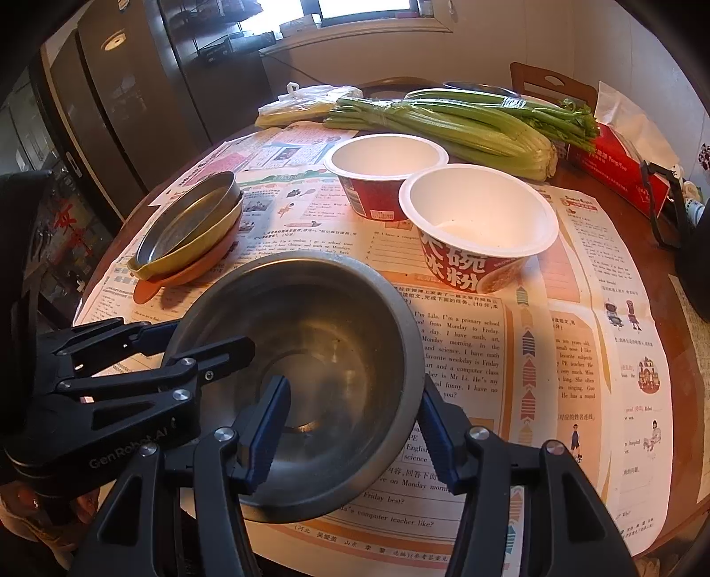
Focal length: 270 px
Of the point at (278,397) and the point at (432,180), the one in front from the camera's view is the point at (278,397).
The picture puts the point at (189,175) at a depth of 0.448m.
The direct distance between the point at (498,330) and the point at (345,162) works out to 0.202m.
The picture puts the point at (518,213) at a depth of 0.167m.
The Euclidean distance from the point at (283,93) to the point at (518,213) measures 1.457m.
Between the point at (345,162) and the point at (498,330), the object deeper in the scene is the point at (345,162).
The range from the camera to the point at (283,93) is 1.051m.
distance from the point at (432,180) to the point at (278,397) is roughly 0.178m
